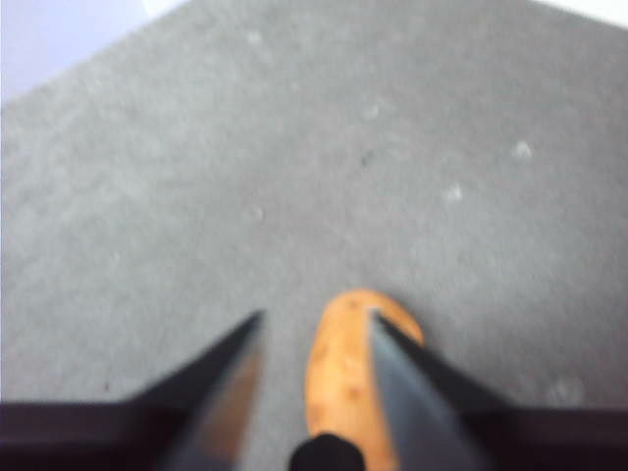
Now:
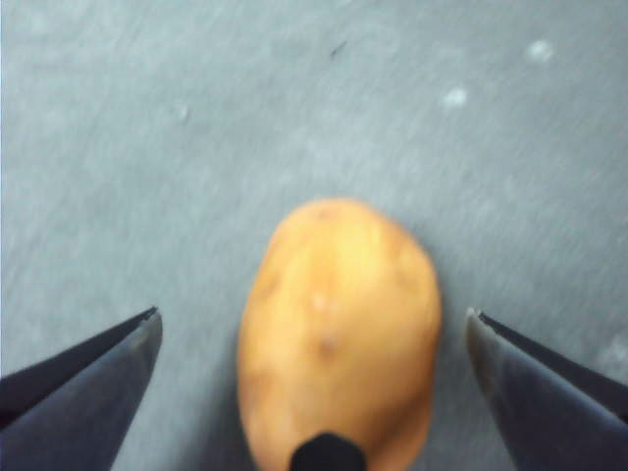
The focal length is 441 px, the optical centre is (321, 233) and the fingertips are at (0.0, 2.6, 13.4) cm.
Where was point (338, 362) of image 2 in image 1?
[361, 399]
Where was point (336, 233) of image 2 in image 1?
[360, 318]
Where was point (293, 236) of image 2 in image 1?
[335, 319]
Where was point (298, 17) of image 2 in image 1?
[338, 132]
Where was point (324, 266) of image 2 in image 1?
[352, 341]
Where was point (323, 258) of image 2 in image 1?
[352, 336]
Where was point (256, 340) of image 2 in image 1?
[315, 385]
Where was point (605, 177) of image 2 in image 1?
[565, 257]
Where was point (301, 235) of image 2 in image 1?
[339, 319]
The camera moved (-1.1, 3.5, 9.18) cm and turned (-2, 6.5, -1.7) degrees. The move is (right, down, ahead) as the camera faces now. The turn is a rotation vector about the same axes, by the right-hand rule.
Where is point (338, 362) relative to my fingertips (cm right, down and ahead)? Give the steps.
In image 1: (361, 399)
Lens distortion: small
Corrected for the turn = (361, 399) rotated by (2, -6.5, 1.7) degrees = (306, 381)
Shift in x = 306 - 338 = -32 px
Pixels from centre = 306 - 321 = -15 px
Depth = (focal length × move right - pixels from centre × move ahead) / shift = (441 × (-1.1) - (-15) × 9.18) / (-32) = (-485.1 - (-137.7)) / (-32) = -347.4 / (-32) = 10.9 cm
Right of the camera = (x - centre x) × depth / focal length = (338 - 321) × 10.9 / 441 = 0.4 cm
Down from the camera = (y - centre y) × depth / focal length = (362 - 233) × 10.9 / 441 = 3.2 cm
From the fingertips = (right, down, depth) - fingertips = (0.4, 3.2, 10.9) - (0.0, 2.6, 13.4) = (0.4, 0.6, -2.5) cm
Between the fingers? maybe
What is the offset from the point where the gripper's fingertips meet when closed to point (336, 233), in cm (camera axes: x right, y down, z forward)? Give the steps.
In image 1: (360, 318)
Lens distortion: small
Corrected for the turn = (360, 318) rotated by (2, -6.5, 1.7) degrees = (307, 302)
Shift in y = 302 - 233 = 69 px
Pixels from centre = 302 - 233 = 69 px
Depth = (focal length × move down - pixels from centre × move ahead) / shift = (441 × 3.5 - 69 × 9.18) / 69 = (1543.5 - 633.42) / 69 = 910.08 / 69 = 13.2 cm
Right of the camera = (x - centre x) × depth / focal length = (336 - 321) × 13.2 / 441 = 0.4 cm
Down from the camera = (y - centre y) × depth / focal length = (233 - 233) × 13.2 / 441 = 0.0 cm
From the fingertips = (right, down, depth) - fingertips = (0.4, 0.0, 13.2) - (0.0, 2.6, 13.4) = (0.4, -2.6, -0.2) cm
Between the fingers? no
